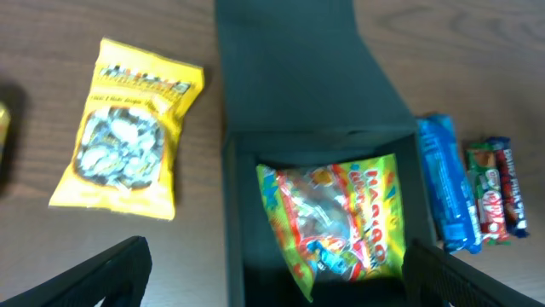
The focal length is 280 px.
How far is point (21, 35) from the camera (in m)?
0.282
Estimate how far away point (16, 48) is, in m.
0.279
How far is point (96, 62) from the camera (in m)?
0.280
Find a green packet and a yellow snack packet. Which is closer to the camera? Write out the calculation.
Green packet: at (332, 204), depth: about 30.3 cm
Yellow snack packet: at (146, 85), depth: about 26.7 cm
Depths: 26.7 < 30.3
Closer: yellow snack packet
